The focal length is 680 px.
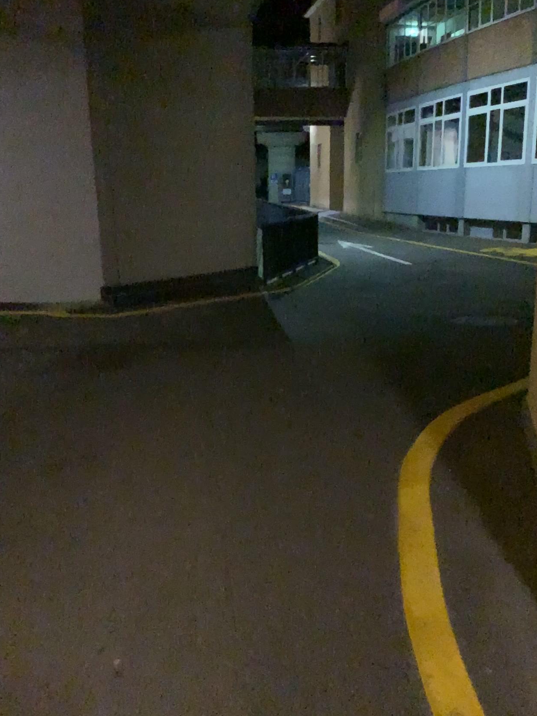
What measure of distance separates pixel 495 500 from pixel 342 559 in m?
0.89

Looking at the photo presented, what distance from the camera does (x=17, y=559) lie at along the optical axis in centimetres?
282

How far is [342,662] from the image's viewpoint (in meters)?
2.19

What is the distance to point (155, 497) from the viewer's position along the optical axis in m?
3.36

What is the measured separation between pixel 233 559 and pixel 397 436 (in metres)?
1.63

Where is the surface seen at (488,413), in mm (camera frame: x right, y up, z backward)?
(1443, -366, -4466)

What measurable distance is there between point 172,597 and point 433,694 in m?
0.99

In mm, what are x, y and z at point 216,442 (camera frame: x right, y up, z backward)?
(-304, -501, -4061)

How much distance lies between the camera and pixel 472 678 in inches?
82.7

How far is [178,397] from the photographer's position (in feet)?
16.0

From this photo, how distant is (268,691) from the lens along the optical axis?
208 centimetres

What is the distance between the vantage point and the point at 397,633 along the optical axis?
2.32 metres

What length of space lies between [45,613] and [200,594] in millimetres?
549

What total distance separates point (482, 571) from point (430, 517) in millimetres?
473

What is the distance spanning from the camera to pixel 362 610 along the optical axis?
2.45 m

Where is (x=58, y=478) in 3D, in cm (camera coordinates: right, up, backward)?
(-109, -63, -359)

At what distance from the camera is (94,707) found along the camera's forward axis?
203 centimetres
